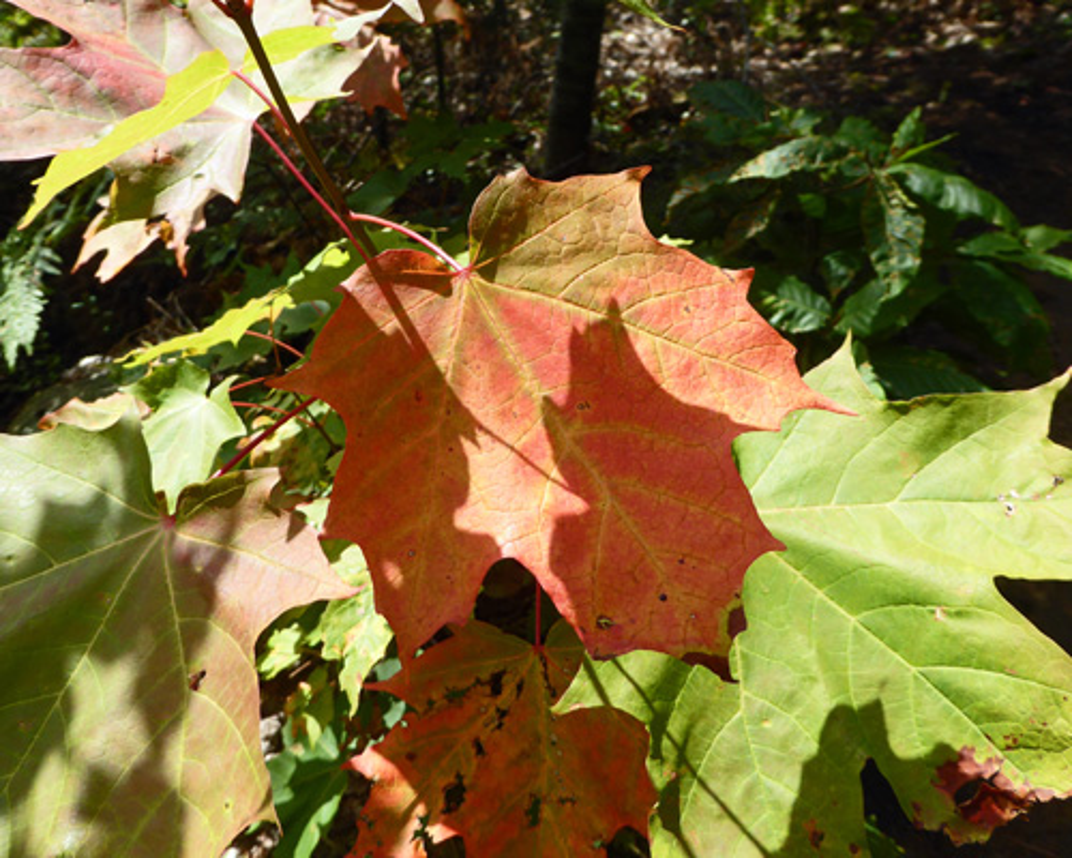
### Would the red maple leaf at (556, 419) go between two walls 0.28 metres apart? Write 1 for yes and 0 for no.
1

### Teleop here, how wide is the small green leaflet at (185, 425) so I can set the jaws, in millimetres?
roughly 30 millimetres

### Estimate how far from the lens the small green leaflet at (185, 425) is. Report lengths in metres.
roughly 0.269 metres

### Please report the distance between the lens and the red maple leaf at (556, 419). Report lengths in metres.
roughly 0.193 metres

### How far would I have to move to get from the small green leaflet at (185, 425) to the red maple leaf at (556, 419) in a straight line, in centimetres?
roughly 13.6 centimetres

